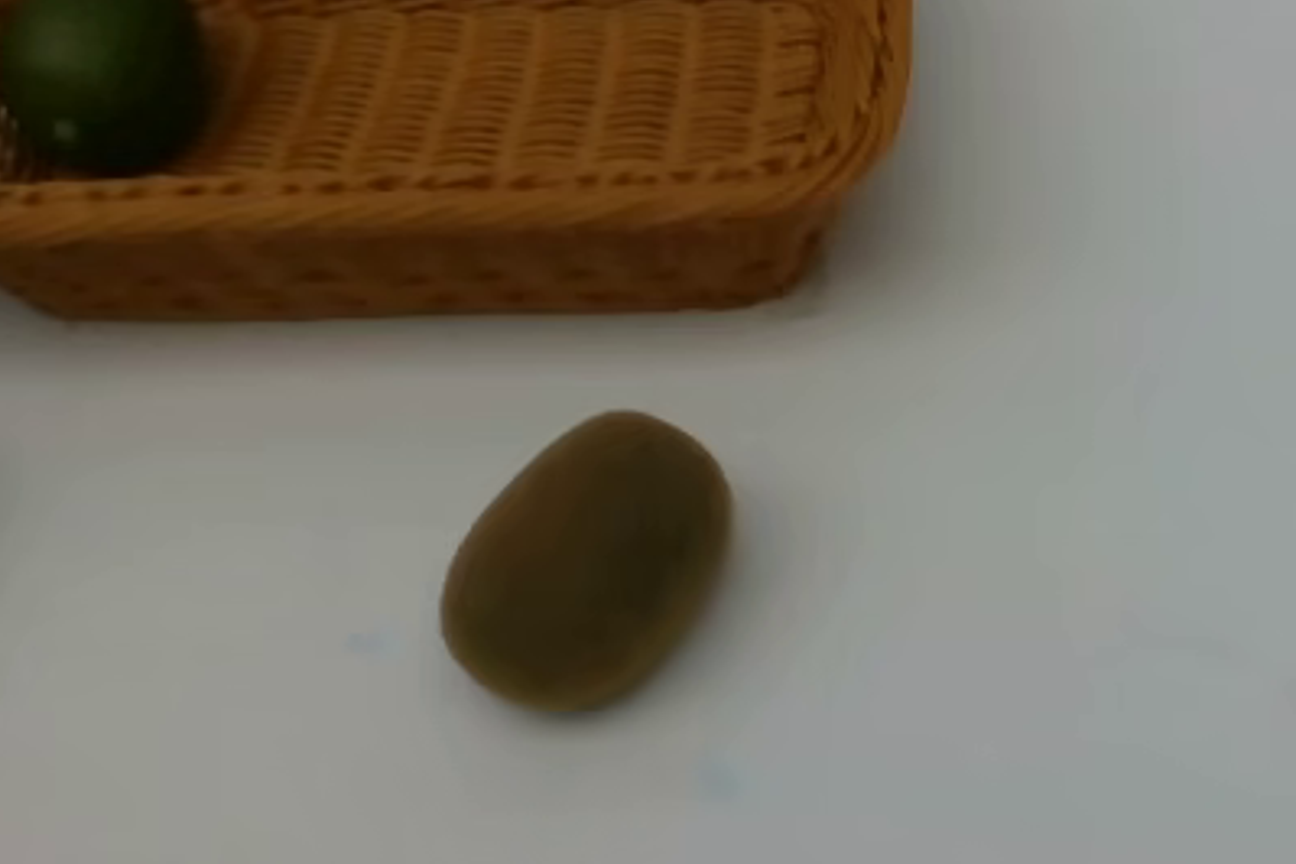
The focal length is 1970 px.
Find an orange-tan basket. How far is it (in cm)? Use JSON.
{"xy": [430, 258], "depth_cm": 53.8}
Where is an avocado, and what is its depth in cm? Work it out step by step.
Position in the image: (102, 56)
Edge pixels: (9, 110), (197, 22)
Apparent size = √((197 - 9)² + (110 - 22)²) = 208 px
True size ≈ 6.1 cm
Depth = focal length · true size / apparent size = 1970 · 6.1 / 208 = 57.8 cm
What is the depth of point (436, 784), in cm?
45.6
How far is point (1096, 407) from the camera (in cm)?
51.9
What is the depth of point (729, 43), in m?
0.646
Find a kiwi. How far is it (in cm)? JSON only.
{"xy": [589, 560], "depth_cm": 45.6}
